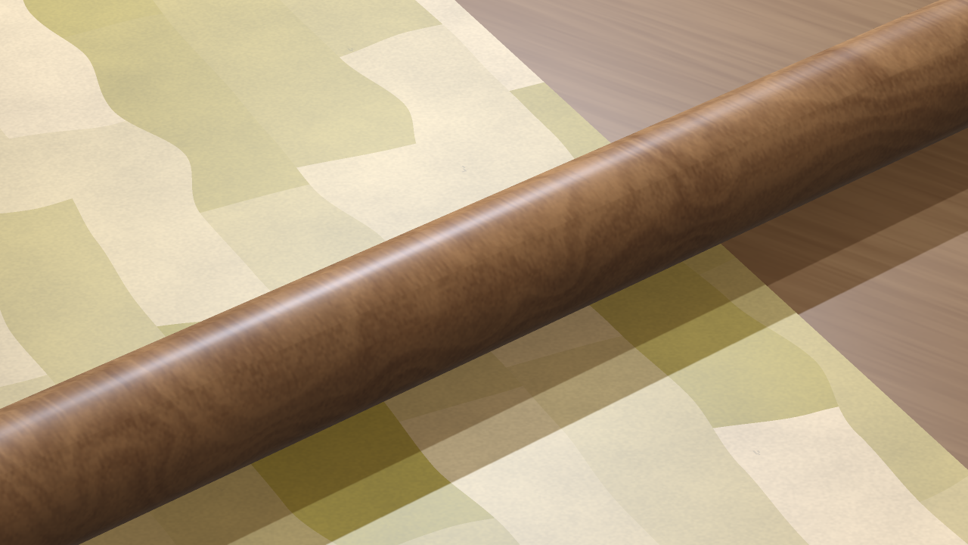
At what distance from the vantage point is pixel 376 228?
0.649 meters

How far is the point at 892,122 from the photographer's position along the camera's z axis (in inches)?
25.65

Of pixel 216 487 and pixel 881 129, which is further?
pixel 881 129

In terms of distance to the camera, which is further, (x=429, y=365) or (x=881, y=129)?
(x=881, y=129)

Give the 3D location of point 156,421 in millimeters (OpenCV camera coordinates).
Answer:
(-52, 24, 555)

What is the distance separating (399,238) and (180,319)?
0.159ft

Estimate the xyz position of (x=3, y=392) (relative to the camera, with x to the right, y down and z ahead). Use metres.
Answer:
(-0.083, 0.021, 0.601)

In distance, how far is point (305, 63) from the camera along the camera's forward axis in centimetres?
70.6

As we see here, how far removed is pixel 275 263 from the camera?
63.8 cm

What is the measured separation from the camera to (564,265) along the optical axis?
23.78 inches

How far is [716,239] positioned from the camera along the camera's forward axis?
0.631 meters

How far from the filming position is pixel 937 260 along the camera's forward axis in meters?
0.640

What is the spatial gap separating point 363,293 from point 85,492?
0.064m

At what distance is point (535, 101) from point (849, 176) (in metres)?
0.074

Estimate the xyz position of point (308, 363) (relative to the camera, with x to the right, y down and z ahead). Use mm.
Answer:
(-29, 15, 572)

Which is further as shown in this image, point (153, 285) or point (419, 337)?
point (153, 285)

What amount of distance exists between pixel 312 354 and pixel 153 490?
0.119 ft

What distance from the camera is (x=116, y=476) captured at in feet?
1.804

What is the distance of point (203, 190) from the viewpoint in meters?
0.661

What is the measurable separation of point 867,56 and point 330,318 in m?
0.134
